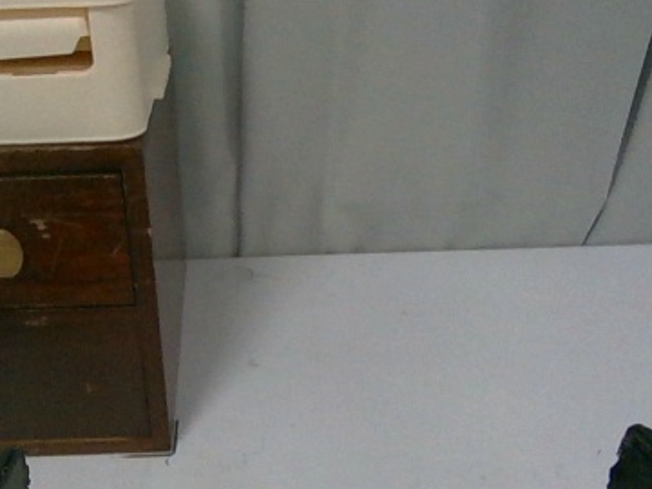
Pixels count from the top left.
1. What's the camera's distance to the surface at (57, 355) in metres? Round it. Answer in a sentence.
The camera is 0.42 m from the surface at (57, 355).
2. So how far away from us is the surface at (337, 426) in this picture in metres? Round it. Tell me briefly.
Estimated at 0.51 m.
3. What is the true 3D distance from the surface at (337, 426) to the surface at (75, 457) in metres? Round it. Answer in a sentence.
The distance is about 0.18 m.
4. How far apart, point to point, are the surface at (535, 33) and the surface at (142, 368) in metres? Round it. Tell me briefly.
About 0.43 m.
